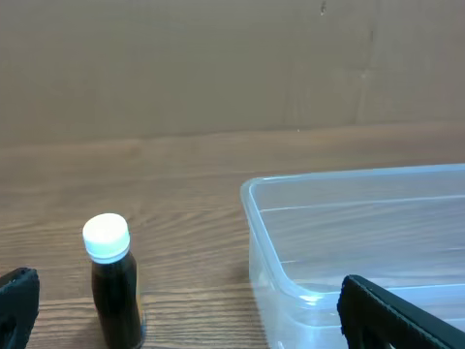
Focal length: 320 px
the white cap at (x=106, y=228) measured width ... 1.1 in
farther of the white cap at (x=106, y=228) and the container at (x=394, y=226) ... The container
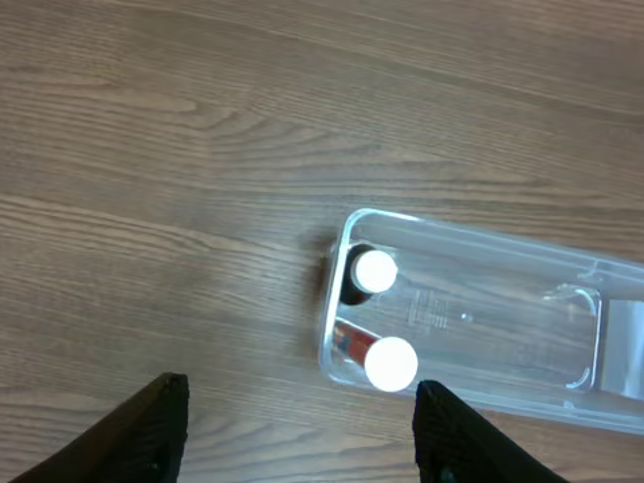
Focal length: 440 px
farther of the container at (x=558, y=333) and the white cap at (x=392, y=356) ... The container
